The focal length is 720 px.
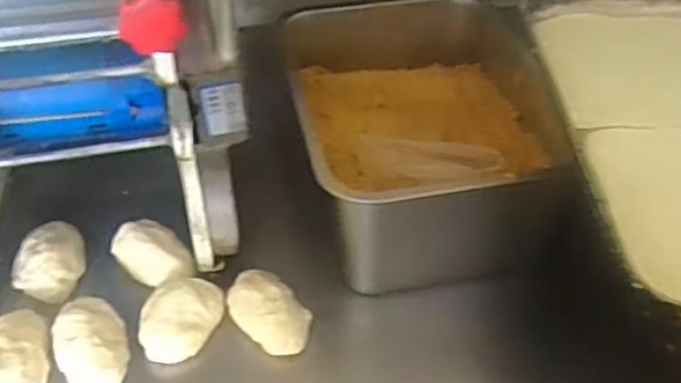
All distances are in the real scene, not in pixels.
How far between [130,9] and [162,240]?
0.951 ft

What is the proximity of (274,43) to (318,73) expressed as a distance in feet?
0.203

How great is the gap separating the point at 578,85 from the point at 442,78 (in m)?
0.248

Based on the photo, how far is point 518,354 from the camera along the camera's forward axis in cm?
74.0

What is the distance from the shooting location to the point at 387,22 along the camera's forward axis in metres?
0.853

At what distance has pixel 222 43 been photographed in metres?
0.559

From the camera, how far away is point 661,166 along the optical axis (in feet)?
1.800

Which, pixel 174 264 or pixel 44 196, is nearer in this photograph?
pixel 174 264

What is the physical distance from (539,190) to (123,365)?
0.400 meters

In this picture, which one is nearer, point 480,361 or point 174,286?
point 174,286

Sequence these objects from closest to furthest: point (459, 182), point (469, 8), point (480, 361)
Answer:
1. point (459, 182)
2. point (480, 361)
3. point (469, 8)

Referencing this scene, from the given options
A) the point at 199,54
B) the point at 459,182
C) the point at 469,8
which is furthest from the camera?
the point at 469,8

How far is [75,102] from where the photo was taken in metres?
0.718

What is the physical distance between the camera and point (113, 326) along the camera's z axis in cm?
64.5

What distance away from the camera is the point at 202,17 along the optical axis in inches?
21.42

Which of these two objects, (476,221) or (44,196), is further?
(44,196)

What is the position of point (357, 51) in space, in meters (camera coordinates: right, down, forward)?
(0.021, -0.167, 0.864)

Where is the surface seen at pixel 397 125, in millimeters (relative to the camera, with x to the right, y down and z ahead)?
(61, -71, 780)

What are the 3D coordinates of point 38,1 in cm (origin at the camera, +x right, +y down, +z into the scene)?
(-24.7, -15.5, 59.4)

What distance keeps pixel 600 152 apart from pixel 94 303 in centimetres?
46.1

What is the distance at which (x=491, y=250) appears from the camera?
27.56 inches

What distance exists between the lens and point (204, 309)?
664 millimetres

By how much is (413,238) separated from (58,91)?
0.373 metres
